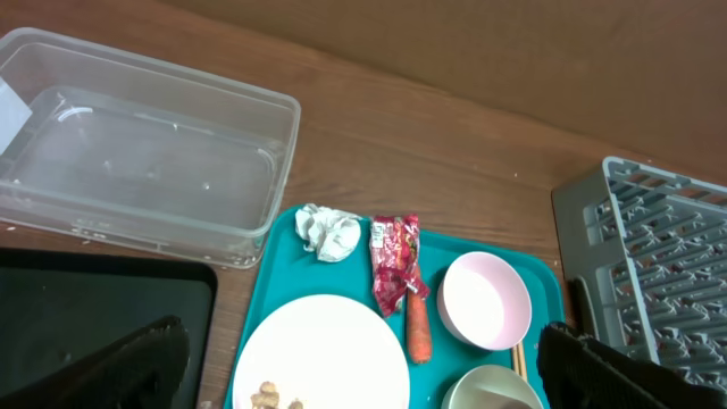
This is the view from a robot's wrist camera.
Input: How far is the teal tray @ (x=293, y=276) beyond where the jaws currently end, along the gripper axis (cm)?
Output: 29.3 cm.
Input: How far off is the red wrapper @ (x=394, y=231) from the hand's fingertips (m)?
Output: 0.384 m.
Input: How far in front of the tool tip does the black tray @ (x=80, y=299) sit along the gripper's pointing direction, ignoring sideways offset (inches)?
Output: 9.0 in.
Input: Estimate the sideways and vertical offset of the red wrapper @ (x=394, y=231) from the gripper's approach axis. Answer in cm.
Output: 3.9 cm right, 16.8 cm down.
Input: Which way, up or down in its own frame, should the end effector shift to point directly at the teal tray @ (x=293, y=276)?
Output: Down.
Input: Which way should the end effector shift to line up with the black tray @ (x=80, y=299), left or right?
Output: Left.
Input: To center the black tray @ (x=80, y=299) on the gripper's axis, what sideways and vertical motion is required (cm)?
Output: 29.8 cm left, 18.5 cm down.
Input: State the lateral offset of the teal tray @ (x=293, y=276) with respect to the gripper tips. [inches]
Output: 3.4 in left.
